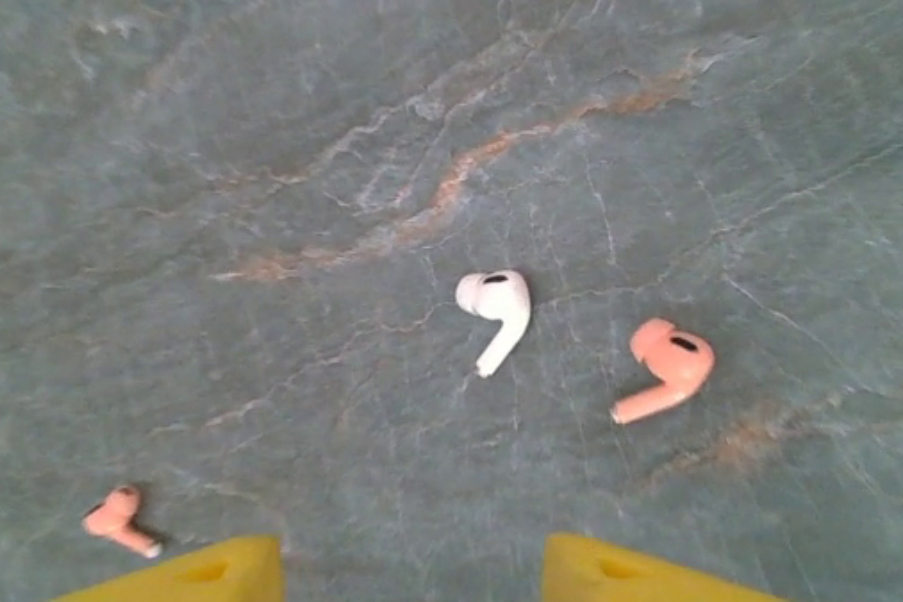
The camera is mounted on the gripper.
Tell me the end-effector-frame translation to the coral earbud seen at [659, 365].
2.6 inches right, 1.0 inches down, 3.6 inches forward
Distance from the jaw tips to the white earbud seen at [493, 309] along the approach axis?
4.6 inches
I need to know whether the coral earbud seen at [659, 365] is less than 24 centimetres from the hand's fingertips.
yes
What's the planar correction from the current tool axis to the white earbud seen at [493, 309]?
1.0 inches right, 0.8 inches down
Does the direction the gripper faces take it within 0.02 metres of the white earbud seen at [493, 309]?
no
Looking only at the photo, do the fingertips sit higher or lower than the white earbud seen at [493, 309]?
lower
